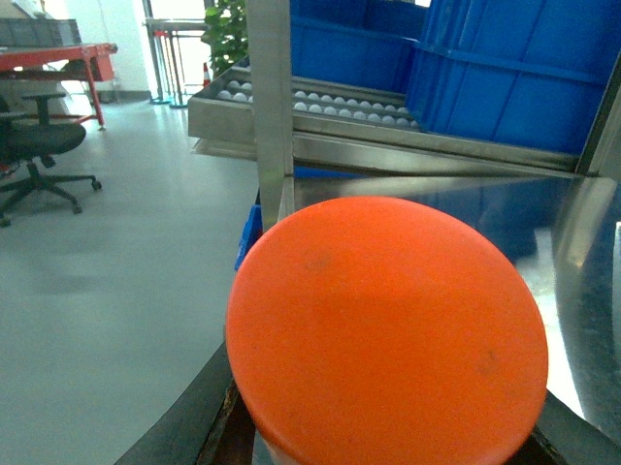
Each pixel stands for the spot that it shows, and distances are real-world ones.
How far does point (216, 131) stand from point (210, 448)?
73.0cm

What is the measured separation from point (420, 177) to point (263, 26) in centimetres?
37.1

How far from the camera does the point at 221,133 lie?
731 mm

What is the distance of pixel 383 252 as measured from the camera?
65 millimetres

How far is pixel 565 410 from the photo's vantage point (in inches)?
2.81

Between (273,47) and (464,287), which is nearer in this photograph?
(464,287)

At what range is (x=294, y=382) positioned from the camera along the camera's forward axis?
0.061 m

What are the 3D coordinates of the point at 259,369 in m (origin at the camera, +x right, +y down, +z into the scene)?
(-0.009, 0.020, 0.062)

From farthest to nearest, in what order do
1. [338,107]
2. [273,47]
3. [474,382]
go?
[338,107], [273,47], [474,382]

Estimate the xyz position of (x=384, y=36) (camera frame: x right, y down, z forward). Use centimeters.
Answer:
(19.0, -58.8, 110.8)

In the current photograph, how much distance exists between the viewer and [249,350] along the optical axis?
0.209ft

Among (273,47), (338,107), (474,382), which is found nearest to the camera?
(474,382)

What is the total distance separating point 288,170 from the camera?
2.389 feet

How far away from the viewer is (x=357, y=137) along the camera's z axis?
2.452 ft

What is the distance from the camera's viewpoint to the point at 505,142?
804mm

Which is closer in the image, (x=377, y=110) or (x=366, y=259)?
(x=366, y=259)

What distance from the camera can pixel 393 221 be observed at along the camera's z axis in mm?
67

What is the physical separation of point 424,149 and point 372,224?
74.2 centimetres

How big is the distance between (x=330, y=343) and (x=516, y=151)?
0.827m

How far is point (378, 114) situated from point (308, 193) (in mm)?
492

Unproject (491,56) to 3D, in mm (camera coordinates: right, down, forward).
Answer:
(324, -348, 726)

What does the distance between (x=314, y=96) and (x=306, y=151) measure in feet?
1.360
